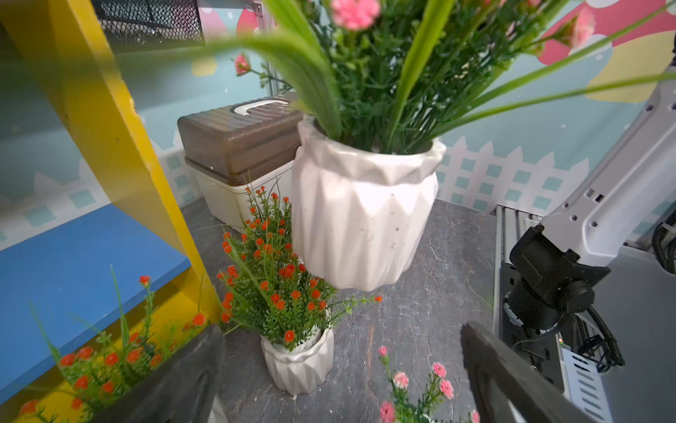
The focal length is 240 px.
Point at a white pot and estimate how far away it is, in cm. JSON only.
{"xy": [364, 196], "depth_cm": 9.2}
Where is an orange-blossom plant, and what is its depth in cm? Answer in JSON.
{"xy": [278, 301], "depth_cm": 21.1}
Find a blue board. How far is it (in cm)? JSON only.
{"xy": [69, 285], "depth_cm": 24.4}
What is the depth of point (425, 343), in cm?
34.7
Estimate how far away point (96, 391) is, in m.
0.168
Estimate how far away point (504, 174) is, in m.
0.589
